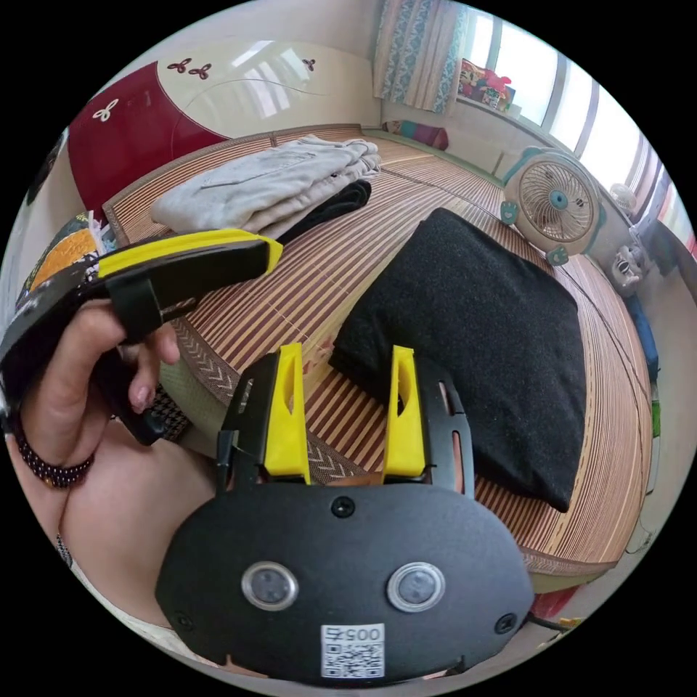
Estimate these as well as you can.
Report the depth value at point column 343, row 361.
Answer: That's 19.3 cm.
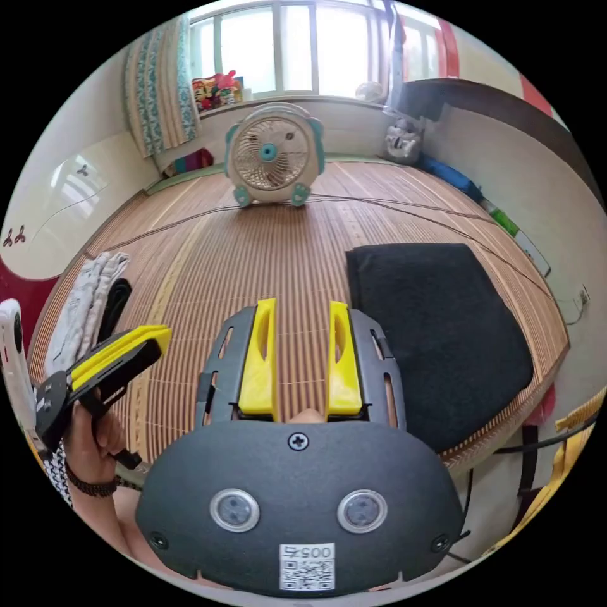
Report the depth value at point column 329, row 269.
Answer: That's 32.8 cm.
